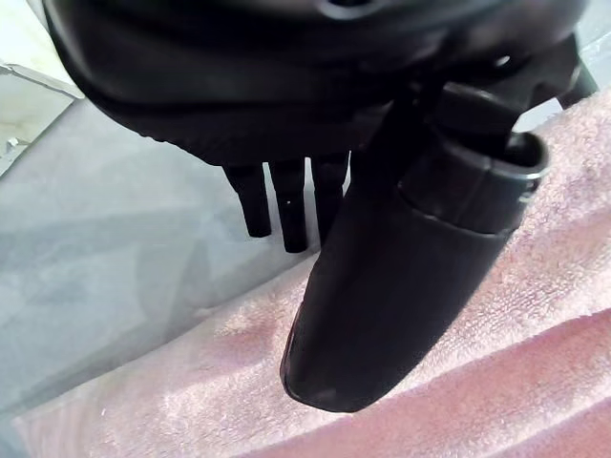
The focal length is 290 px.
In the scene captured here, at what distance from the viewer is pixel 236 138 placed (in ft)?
0.217

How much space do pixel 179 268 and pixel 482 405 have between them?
8.17 inches

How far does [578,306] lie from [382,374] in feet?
0.321

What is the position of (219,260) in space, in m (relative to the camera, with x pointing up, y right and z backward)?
(-0.015, -0.074, -0.214)

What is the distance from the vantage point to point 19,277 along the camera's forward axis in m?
0.243

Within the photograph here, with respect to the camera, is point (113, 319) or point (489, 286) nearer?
point (489, 286)

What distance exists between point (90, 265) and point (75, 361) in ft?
0.292

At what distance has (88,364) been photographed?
245mm

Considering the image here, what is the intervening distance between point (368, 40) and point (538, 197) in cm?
11.0

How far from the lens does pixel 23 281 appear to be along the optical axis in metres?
0.243

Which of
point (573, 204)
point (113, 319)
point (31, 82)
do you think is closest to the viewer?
point (573, 204)

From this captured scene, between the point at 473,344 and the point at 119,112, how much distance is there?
0.470ft

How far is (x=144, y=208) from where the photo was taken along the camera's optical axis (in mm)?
216

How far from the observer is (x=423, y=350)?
63 millimetres

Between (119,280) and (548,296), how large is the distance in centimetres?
27.4

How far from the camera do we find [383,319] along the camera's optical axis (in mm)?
57

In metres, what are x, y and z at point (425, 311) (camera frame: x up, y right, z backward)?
(-0.014, 0.020, -0.055)

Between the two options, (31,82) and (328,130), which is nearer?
(328,130)

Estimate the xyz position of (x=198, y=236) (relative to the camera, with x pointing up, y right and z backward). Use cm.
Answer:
(0.3, -9.0, -21.3)

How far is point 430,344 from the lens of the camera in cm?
6.3

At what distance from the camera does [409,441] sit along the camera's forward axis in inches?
5.38

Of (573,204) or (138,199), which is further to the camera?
(138,199)

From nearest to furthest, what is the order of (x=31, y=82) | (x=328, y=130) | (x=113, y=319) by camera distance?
(x=328, y=130)
(x=31, y=82)
(x=113, y=319)
